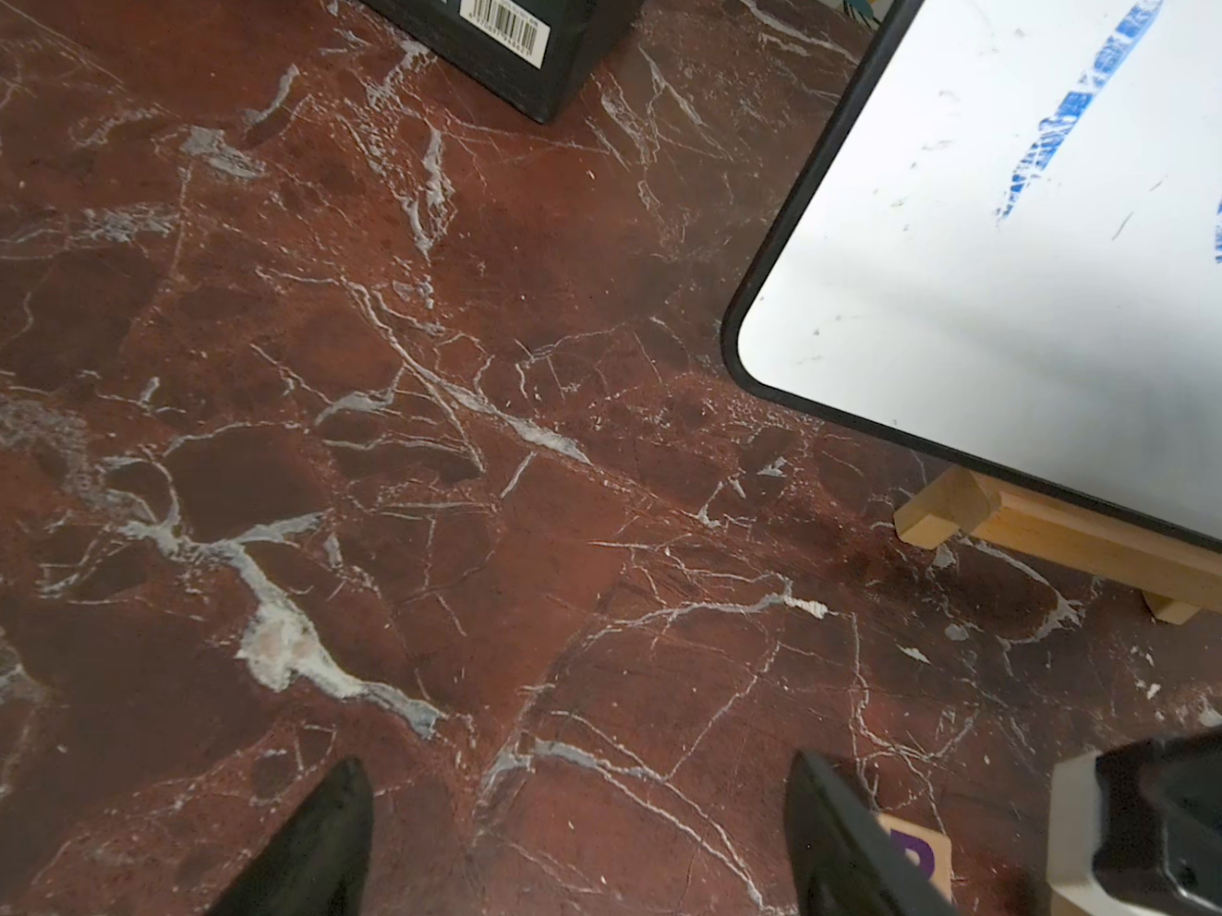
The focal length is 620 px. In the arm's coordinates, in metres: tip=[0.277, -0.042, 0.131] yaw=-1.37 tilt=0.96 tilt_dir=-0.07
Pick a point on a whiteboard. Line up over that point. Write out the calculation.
Whiteboard: at (1109, 271)
Where the gripper would land: (444, 758)
Error right in the image ≈ 0.176 m
Error up in the image ≈ 0.129 m
Image right, in the arm's axes = (cos(yaw), sin(yaw)) = (cos(-1.37), sin(-1.37)) = (0.199, -0.980)
Image up, in the arm's axes = (-sin(yaw), cos(yaw)) = (0.980, 0.199)
Move = error right × image right + error up × image up = 0.176 × (0.199, -0.980) + 0.129 × (0.980, 0.199) = (0.161, -0.147) m
New position = tip + move = (0.277, -0.042) + (0.161, -0.147) = (0.438, -0.189) m
Length of the move = √(0.161² + (-0.147)²) = 0.218 m
Lined up before the move (within 0.02 m)? 0.218 ≥ 0.02, so no
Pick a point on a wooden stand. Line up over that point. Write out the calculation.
Wooden stand: at (1190, 578)
Where the gripper would land: (444, 758)
Error right in the image ≈ 0.288 m
Error up in the image ≈ 0.059 m
Image right, in the arm's axes = (cos(yaw), sin(yaw)) = (cos(-1.37), sin(-1.37)) = (0.199, -0.980)
Image up, in the arm's axes = (-sin(yaw), cos(yaw)) = (0.980, 0.199)
Move = error right × image right + error up × image up = 0.288 × (0.199, -0.980) + 0.059 × (0.980, 0.199) = (0.115, -0.270) m
New position = tip + move = (0.277, -0.042) + (0.115, -0.270) = (0.392, -0.312) m
Length of the move = √(0.115² + (-0.270)²) = 0.293 m
Lined up before the move (within 0.02 m)? 0.293 ≥ 0.02, so no
